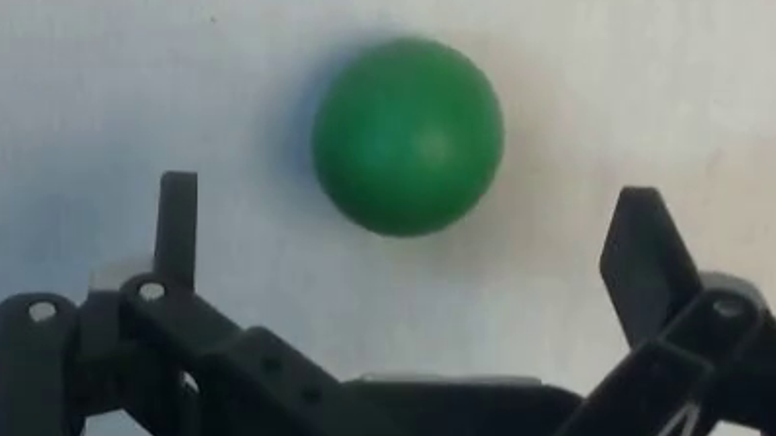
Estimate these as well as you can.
Camera distance of the green ball? Answer in inches. Leave out the unit.
10.0
How wide is the green ball from the gripper's point of view? Answer in inches. Leave out the unit.
1.7
